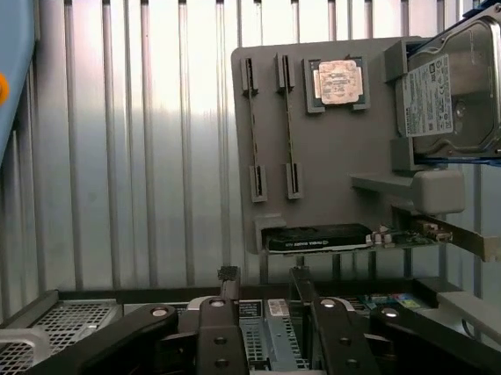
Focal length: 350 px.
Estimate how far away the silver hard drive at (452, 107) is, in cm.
27.8
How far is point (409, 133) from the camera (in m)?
0.338
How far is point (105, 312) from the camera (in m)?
0.337
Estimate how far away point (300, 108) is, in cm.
36.0
